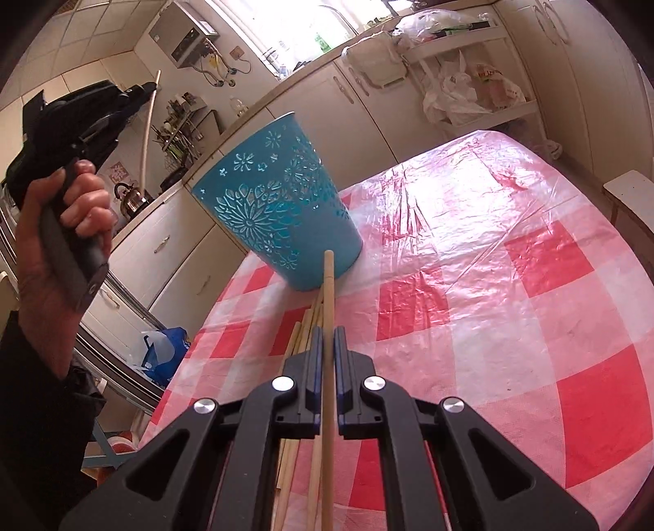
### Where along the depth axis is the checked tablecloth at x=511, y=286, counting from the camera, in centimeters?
13.3 cm

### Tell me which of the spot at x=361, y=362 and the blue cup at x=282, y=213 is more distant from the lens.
the blue cup at x=282, y=213

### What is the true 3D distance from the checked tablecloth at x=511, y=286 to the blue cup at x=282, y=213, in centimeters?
18.8 cm

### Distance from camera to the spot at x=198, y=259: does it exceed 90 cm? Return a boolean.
true

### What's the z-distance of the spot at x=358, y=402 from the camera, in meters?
0.071 m

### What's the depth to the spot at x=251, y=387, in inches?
8.2 in

